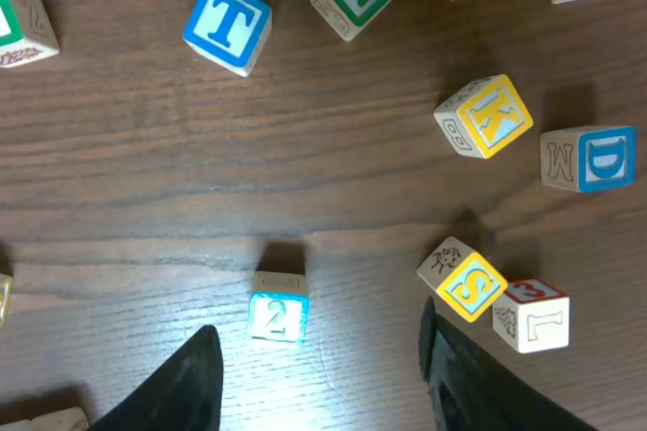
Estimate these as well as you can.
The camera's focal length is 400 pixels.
Q1. If the blue-framed cube seen at (587, 154) had to be moved to sit on the centre marker, should it go left or right?
A1. left

Q2. If the robot turned its wrist camera as little as possible so that the blue-framed cube seen at (587, 154) just slipped out of view, would it turn right or left?
A2. left

